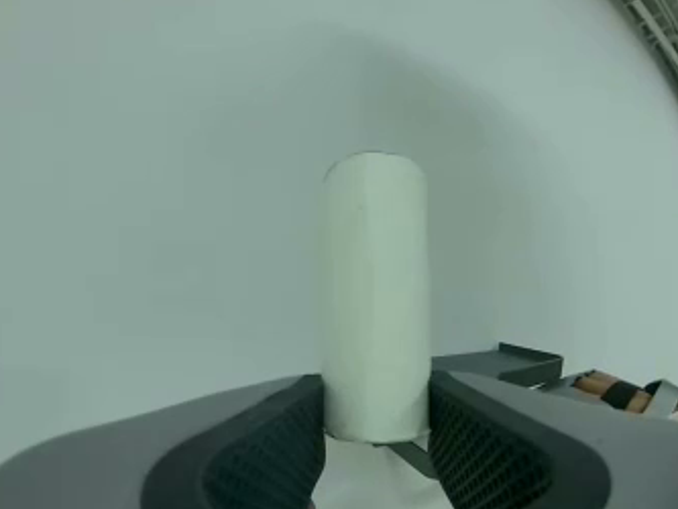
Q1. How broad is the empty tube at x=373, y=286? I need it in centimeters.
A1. I'd put it at 3.9 cm.

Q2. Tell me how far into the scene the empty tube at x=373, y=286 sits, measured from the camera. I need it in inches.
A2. The empty tube at x=373, y=286 sits about 4.1 in away.

